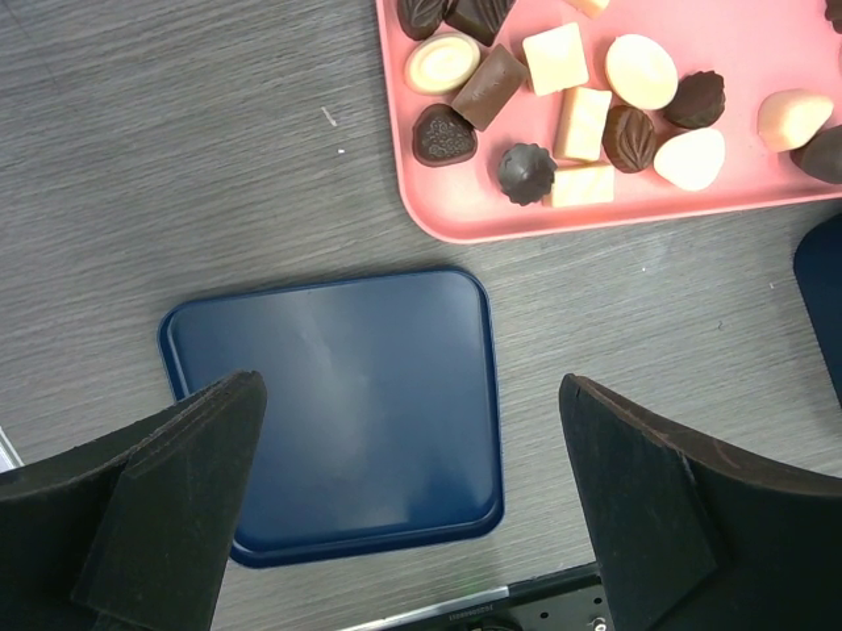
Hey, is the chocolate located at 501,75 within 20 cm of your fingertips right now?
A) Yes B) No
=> A
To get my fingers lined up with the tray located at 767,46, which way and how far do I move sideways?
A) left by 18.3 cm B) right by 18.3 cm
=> B
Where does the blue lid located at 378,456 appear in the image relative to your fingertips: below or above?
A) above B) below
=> B
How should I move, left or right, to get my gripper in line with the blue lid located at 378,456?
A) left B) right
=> A
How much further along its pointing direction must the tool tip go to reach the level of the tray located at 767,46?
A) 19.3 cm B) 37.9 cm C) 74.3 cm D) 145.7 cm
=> A
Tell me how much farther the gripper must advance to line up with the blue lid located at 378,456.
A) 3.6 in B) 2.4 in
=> B
